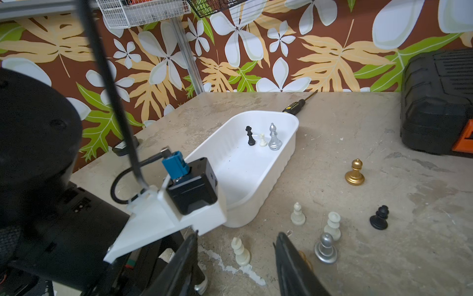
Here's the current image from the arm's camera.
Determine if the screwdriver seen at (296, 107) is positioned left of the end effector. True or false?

False.

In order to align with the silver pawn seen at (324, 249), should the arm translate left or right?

right

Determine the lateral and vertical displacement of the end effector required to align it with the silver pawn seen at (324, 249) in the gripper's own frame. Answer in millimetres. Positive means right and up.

(102, -97)

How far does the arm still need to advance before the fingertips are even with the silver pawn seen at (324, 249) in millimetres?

62

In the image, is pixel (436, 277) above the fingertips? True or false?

False.

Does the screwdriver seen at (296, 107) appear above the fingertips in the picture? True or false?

True.

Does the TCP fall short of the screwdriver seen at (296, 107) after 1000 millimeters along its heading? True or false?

False.

